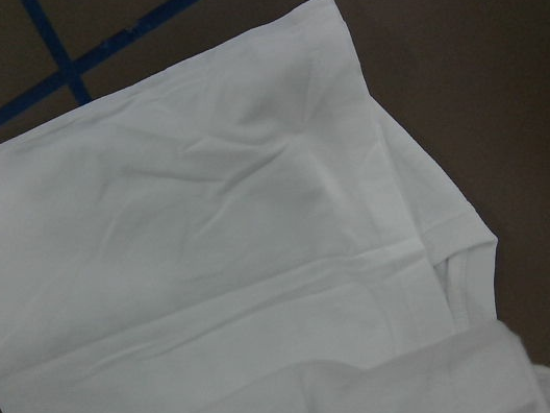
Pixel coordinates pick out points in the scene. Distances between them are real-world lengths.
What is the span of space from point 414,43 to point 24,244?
0.285 m

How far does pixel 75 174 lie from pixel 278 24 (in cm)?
16.4

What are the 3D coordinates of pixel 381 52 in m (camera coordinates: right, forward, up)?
(0.064, 0.285, 0.092)

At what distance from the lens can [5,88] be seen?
12.76 inches

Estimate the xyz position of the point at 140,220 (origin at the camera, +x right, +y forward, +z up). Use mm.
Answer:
(-89, 321, -9)

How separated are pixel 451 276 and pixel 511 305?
4.1 centimetres

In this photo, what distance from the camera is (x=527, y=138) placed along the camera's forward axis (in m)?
0.278

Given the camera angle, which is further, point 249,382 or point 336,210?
point 249,382

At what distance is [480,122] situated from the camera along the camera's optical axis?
281 millimetres

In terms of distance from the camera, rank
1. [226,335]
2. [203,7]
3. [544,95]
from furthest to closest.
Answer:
[226,335], [203,7], [544,95]

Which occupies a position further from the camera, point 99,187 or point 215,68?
point 99,187

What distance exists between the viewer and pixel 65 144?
1.055 feet

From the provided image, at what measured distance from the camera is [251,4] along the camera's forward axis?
293 mm

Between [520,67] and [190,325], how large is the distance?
10.22 inches

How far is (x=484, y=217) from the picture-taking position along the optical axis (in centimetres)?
28.7

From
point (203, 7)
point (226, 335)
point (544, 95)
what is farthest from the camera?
point (226, 335)

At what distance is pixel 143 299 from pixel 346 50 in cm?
20.7

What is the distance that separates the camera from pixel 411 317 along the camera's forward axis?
29.9 centimetres

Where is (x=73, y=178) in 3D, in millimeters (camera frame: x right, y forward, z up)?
(-133, 324, 18)

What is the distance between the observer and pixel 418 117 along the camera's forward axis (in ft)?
0.937

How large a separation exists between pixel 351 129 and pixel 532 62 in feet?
0.363

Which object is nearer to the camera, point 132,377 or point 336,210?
point 336,210

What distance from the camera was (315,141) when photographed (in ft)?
0.972
